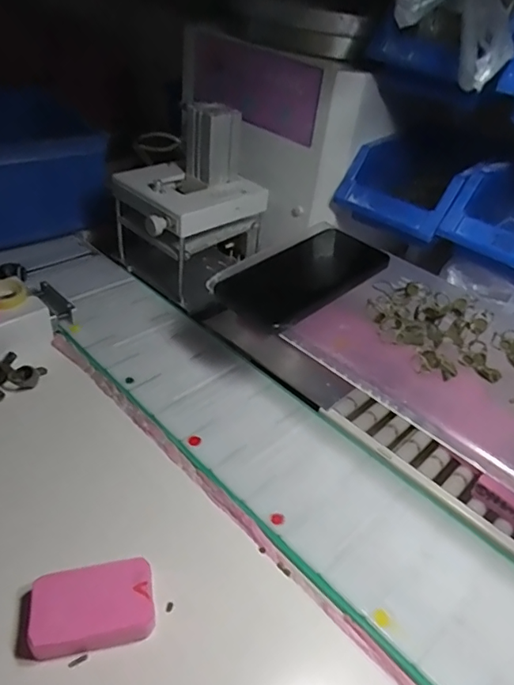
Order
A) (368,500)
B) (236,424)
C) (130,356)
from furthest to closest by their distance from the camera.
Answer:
1. (130,356)
2. (236,424)
3. (368,500)

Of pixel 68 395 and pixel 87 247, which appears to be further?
pixel 87 247

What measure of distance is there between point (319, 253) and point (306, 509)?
0.322 meters

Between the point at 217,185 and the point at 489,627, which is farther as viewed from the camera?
the point at 217,185

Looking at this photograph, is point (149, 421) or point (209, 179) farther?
point (209, 179)

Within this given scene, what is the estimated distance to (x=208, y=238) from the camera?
57.2 centimetres

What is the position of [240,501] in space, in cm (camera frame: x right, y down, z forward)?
(-1.2, 12.2, 39.3)

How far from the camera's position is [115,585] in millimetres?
317

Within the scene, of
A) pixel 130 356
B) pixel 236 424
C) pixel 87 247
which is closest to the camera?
pixel 236 424

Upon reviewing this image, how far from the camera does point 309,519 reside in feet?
1.256

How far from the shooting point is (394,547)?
0.370m

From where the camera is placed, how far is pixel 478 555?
1.223 feet

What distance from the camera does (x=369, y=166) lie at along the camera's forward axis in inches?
22.01

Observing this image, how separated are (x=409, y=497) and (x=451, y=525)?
36 mm

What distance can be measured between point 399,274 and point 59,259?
0.432 m

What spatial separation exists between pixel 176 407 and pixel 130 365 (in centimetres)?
7.4

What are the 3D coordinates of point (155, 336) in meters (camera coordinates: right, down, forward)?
(-0.106, -0.006, 0.536)

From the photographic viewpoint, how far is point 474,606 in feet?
1.129

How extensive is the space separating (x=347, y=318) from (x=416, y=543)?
18.1cm

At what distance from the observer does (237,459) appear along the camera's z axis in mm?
418

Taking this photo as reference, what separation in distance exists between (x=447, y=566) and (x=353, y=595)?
7.3 cm

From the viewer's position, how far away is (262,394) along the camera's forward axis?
483 millimetres

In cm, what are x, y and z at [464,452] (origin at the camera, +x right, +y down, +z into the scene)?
(13.6, 7.2, 33.5)
